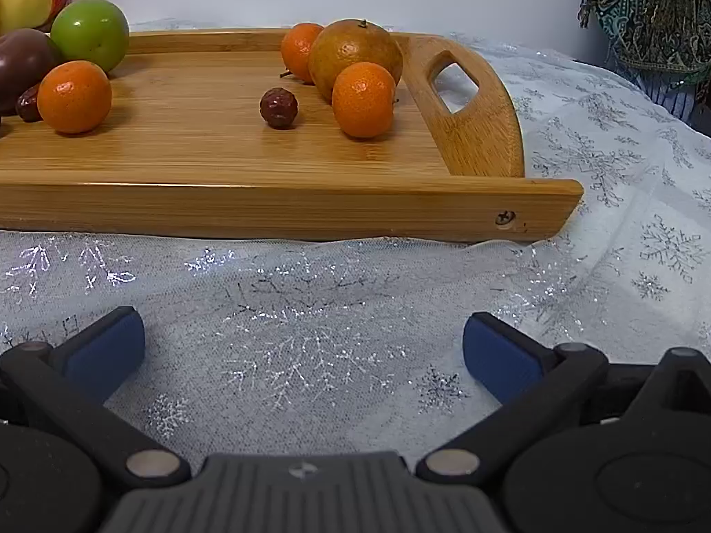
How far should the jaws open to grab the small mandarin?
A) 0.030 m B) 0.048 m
A
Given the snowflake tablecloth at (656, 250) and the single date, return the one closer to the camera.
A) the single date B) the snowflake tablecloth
B
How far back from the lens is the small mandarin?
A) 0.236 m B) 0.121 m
A
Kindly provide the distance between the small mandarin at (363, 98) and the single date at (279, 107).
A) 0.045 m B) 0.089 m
A
